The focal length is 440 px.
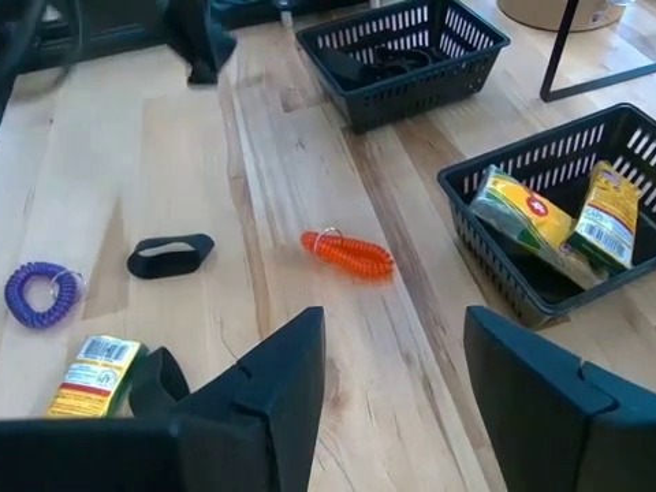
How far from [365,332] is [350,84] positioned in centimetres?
23.5

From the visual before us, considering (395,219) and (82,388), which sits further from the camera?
(395,219)

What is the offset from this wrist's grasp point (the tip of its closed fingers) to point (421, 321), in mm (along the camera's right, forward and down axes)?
(40, 166, 29)

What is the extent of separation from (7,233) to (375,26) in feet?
1.184

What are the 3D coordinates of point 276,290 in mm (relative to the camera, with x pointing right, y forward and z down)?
(-34, 302, 30)

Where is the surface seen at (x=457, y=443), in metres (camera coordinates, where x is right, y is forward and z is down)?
(0.069, 0.230, 0.105)

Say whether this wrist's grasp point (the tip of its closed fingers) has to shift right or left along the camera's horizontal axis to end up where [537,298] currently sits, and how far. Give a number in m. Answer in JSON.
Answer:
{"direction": "right", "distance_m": 0.087}

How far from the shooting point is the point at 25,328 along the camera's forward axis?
30.9cm

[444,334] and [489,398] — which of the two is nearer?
[489,398]

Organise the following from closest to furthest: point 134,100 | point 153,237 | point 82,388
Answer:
1. point 82,388
2. point 153,237
3. point 134,100

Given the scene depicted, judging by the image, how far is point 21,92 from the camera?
0.495 meters

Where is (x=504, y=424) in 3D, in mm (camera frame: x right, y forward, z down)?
(33, 81, 34)

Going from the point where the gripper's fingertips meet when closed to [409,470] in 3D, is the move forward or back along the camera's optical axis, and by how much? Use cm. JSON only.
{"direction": "forward", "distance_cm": 11.7}

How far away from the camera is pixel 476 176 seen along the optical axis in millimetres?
280

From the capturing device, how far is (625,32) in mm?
438

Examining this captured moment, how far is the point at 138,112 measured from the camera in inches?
17.61

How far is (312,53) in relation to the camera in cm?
37.8

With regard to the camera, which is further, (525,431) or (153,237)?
(153,237)

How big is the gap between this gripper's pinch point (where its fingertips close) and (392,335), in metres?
0.169

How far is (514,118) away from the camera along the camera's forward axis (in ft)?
1.240

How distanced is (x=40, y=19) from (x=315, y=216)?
202 millimetres

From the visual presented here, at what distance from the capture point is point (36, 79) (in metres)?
0.506

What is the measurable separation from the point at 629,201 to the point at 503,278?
0.105 metres

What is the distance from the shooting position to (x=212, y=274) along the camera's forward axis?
12.48 inches

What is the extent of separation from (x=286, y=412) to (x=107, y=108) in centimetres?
47.3

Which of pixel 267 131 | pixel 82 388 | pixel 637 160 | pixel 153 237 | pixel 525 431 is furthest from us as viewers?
pixel 267 131

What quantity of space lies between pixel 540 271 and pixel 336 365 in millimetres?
143
